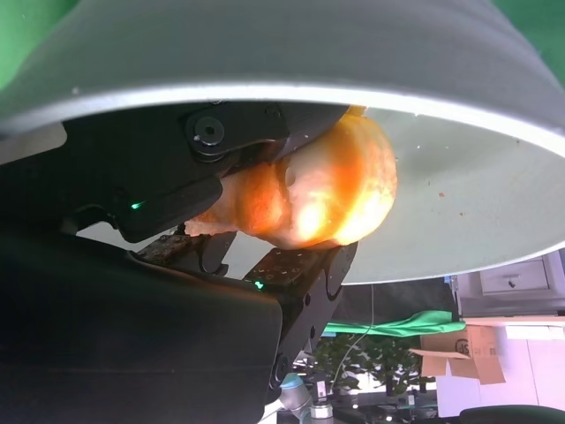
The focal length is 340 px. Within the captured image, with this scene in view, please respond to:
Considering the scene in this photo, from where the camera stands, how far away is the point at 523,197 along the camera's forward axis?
13.6 cm

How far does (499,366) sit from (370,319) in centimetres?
167.1

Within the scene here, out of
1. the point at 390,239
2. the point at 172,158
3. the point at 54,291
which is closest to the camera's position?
the point at 54,291

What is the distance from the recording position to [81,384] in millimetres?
51

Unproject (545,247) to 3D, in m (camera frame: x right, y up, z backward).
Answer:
(0.097, -0.014, -0.128)

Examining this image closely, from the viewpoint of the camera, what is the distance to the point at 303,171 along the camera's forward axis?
0.103 metres

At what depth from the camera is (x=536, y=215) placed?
0.131m

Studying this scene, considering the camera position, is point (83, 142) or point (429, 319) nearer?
point (83, 142)

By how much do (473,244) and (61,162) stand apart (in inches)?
6.58

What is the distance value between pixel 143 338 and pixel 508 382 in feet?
8.993

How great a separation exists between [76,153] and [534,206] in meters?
0.152

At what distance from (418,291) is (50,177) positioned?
124.8cm

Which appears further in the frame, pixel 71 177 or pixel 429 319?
pixel 429 319

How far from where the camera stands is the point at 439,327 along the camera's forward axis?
3.867ft

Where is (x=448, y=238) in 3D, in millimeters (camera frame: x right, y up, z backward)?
(83, -14, -175)

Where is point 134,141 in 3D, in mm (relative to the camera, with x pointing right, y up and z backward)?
(-31, 14, -70)

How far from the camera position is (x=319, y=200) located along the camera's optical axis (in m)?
0.105

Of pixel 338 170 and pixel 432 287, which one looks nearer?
pixel 338 170

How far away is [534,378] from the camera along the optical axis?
202.6cm

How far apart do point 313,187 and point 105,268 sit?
0.210 ft

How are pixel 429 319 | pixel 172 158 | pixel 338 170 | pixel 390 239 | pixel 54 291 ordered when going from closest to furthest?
pixel 54 291
pixel 172 158
pixel 338 170
pixel 390 239
pixel 429 319

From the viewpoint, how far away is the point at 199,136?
0.073 meters

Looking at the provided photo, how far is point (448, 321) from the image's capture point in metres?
1.193
